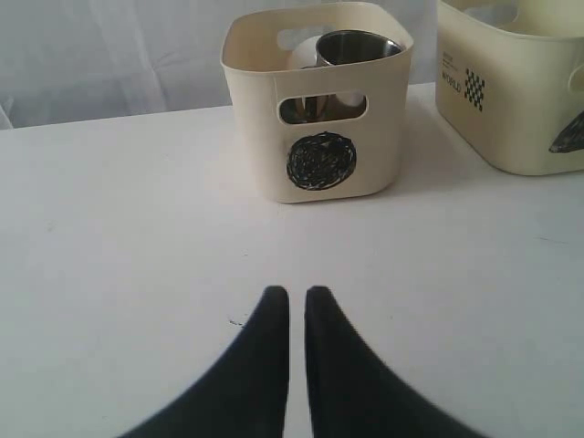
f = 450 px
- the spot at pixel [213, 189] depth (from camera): 504 millimetres
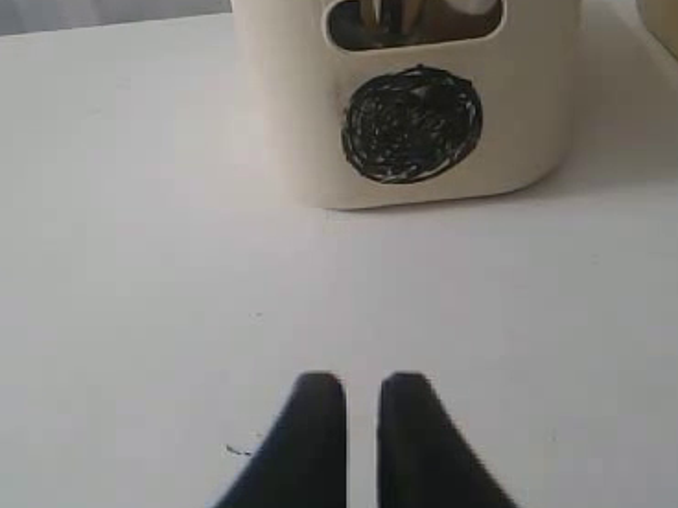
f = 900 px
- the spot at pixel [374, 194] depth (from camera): 456 millimetres
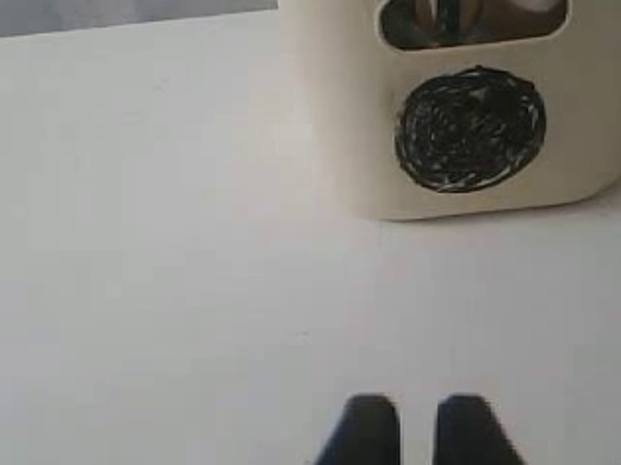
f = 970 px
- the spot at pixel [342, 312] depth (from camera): 428 millimetres
